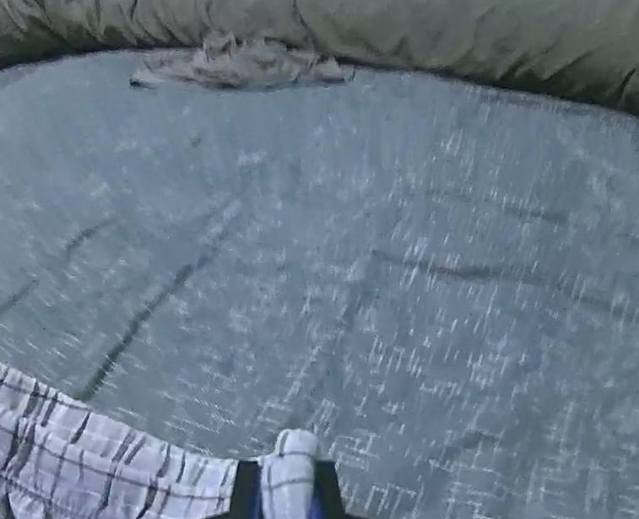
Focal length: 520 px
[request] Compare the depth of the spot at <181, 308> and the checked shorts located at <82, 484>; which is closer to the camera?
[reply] the checked shorts located at <82, 484>
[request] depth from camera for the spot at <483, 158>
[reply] 43.9cm
